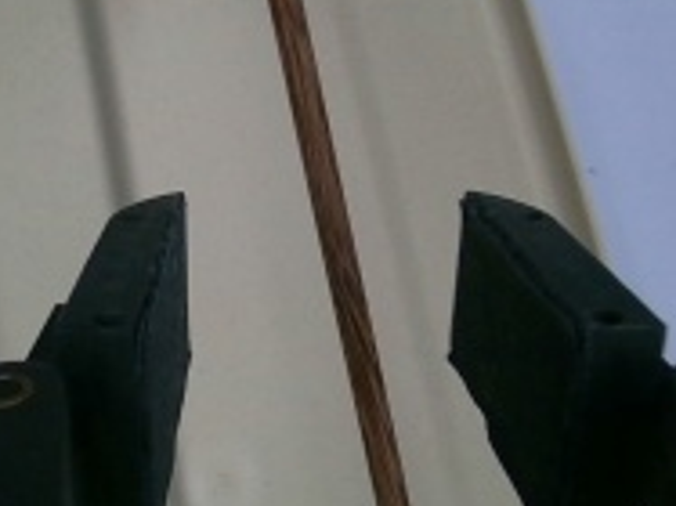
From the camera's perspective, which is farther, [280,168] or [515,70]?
[515,70]

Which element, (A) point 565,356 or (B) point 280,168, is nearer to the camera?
(A) point 565,356

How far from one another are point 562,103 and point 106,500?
0.731ft

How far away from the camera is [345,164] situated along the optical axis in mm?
241

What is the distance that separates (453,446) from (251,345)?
6.8 cm

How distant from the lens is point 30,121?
0.677 feet

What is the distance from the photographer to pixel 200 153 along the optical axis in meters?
0.223

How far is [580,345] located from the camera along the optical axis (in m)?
0.077

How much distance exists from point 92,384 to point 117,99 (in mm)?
159

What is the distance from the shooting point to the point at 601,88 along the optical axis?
288mm

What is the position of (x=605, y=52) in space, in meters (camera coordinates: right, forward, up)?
(0.096, 0.293, 0.073)

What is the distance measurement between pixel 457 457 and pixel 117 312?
0.179 m

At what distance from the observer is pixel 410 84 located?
25.5 cm

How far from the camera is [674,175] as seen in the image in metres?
0.293

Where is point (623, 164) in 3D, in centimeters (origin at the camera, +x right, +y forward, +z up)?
(9.9, 28.5, 3.2)

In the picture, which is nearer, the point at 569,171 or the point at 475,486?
the point at 475,486

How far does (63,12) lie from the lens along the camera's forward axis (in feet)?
0.706
